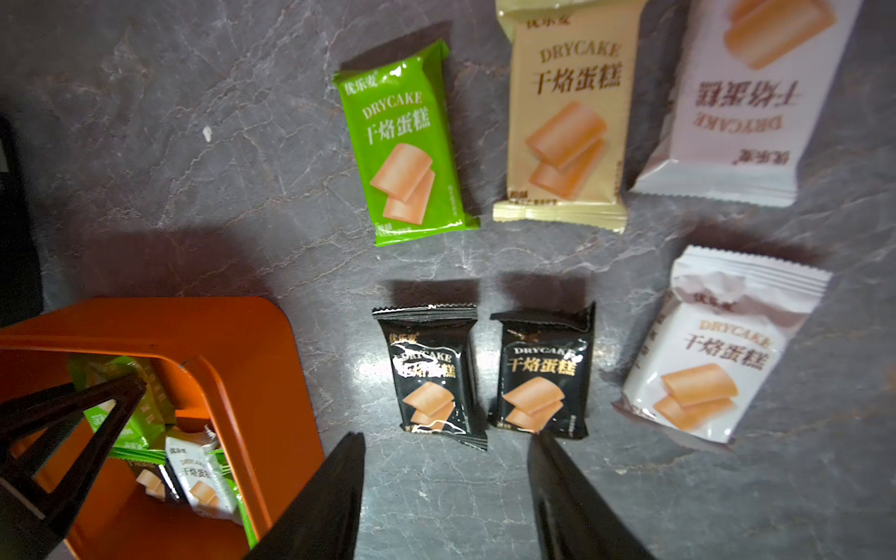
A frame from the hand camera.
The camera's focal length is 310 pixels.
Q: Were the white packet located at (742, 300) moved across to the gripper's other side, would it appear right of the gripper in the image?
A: no
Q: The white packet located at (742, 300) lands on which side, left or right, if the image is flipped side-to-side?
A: left
